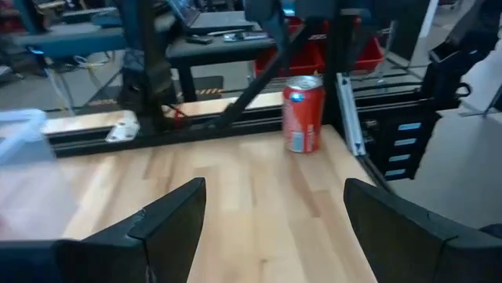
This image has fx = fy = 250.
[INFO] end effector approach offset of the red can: 287 mm.
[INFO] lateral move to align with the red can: Right by 65 mm.
